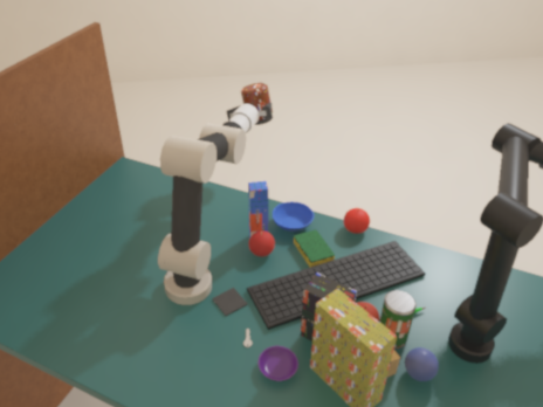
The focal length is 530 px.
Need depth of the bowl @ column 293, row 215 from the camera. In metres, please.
Close to 1.55 m.
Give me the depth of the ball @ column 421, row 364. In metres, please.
1.11 m or so.
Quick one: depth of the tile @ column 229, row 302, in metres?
Maybe 1.29 m.
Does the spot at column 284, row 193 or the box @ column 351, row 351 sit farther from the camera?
It would be the spot at column 284, row 193.
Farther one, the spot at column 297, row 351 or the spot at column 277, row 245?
That would be the spot at column 277, row 245.
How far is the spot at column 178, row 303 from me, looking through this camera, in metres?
It's about 1.29 m away.
